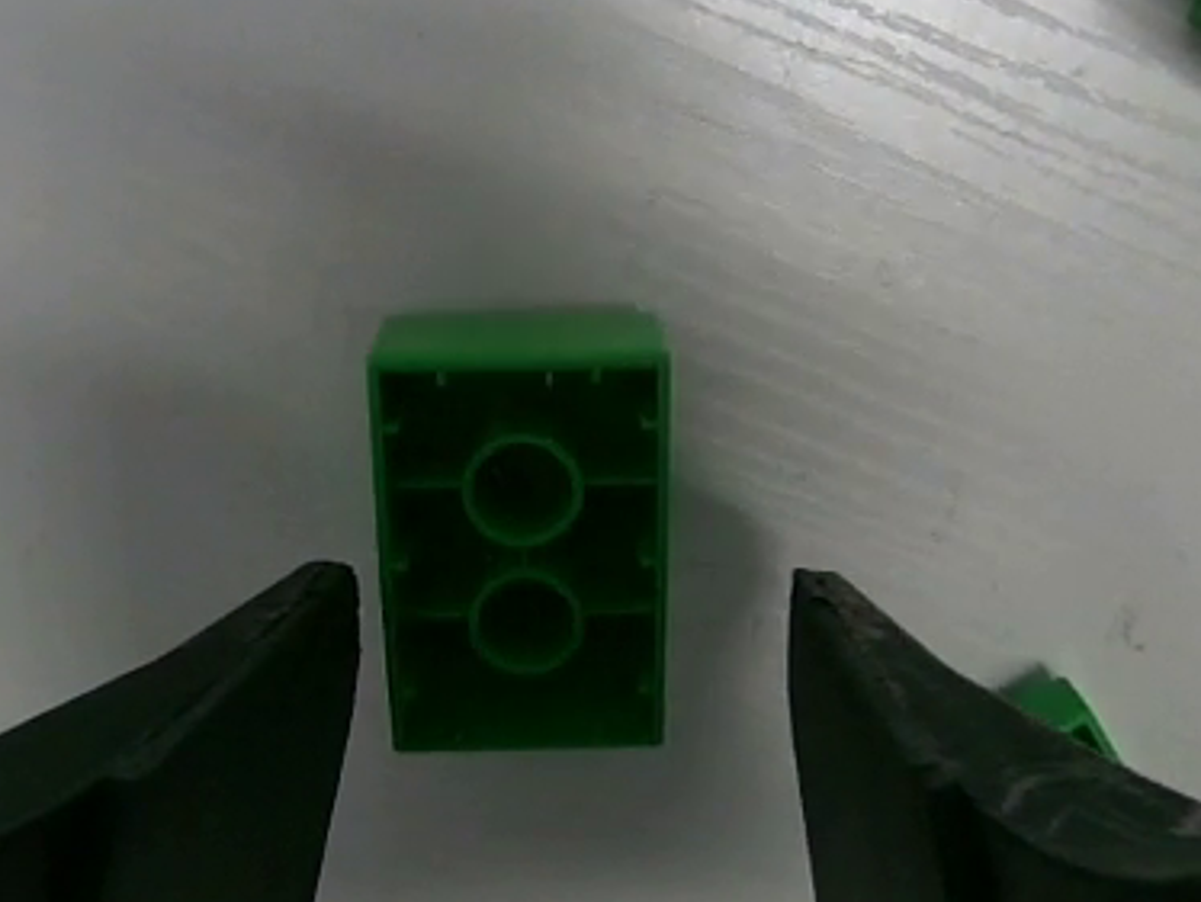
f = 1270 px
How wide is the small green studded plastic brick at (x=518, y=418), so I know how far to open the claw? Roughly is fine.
31 mm

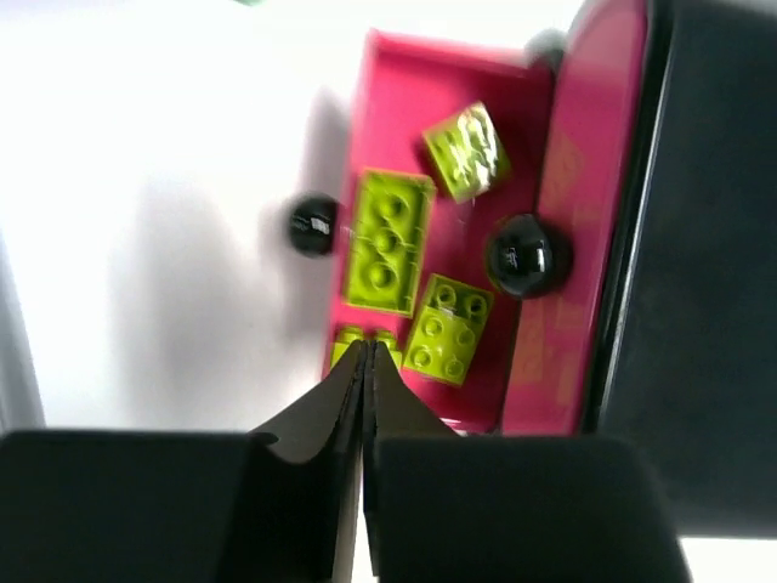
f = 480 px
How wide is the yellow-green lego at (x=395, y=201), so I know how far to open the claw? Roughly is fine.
33 mm

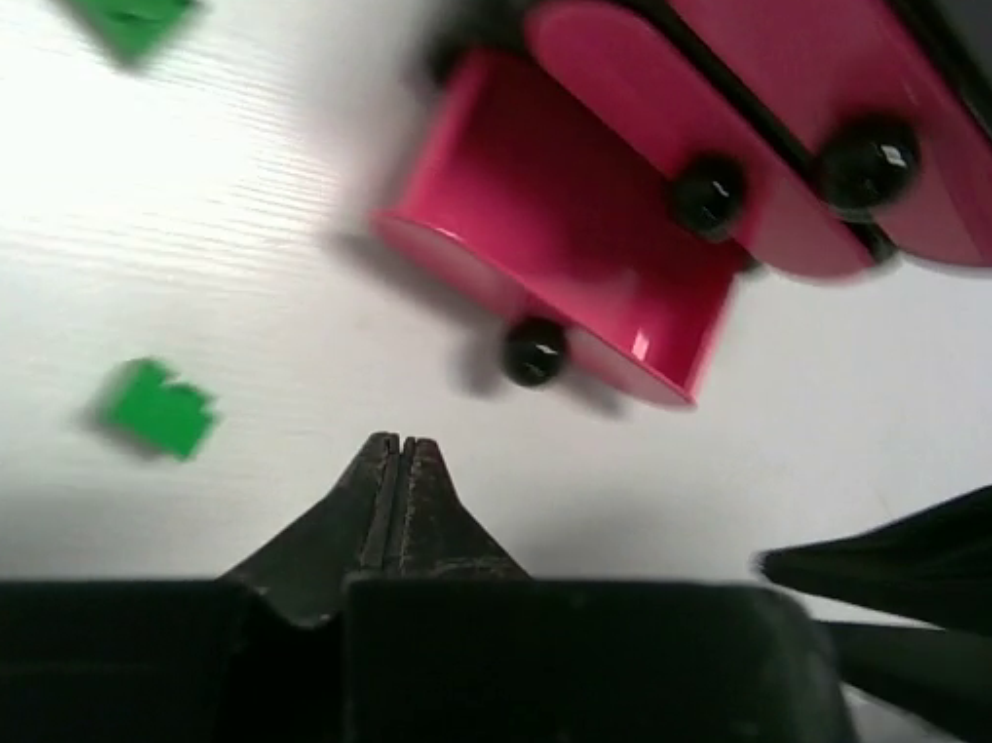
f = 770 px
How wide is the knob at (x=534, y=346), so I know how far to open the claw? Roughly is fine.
26 mm

